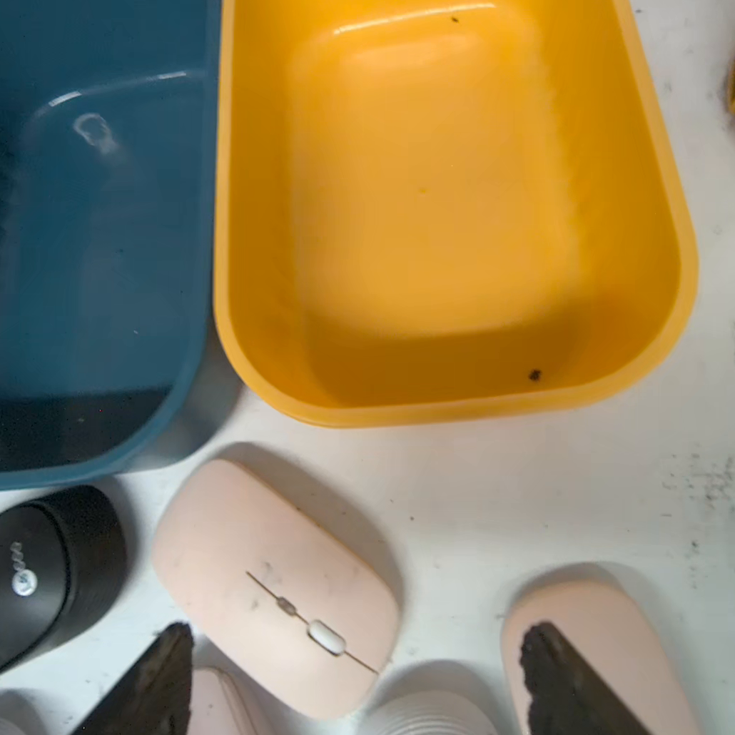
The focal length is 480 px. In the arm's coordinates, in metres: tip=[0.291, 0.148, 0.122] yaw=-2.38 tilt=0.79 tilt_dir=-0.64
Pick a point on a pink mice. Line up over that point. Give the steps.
Pink mice: pixel (277, 581)
Where the gripper would land: (407, 592)
Gap right in the picture ≈ -0.048 m
Gap up in the picture ≈ 0.005 m
Picture right, in the arm's axes = (cos(yaw), sin(yaw)) = (cos(-2.38), sin(-2.38)) = (-0.724, -0.690)
Picture up, in the arm's axes = (-sin(yaw), cos(yaw)) = (0.690, -0.724)
Move = gap right × picture right + gap up × picture up = -0.048 × (-0.724, -0.690) + 0.005 × (0.690, -0.724) = (0.038, 0.029) m
Goal = tip + move = (0.291, 0.148) + (0.038, 0.029) = (0.329, 0.177) m
Length of the move = √(0.038² + 0.029²) = 0.048 m
Lined up before moving (within 0.02 m)? 0.048 ≥ 0.02, so no
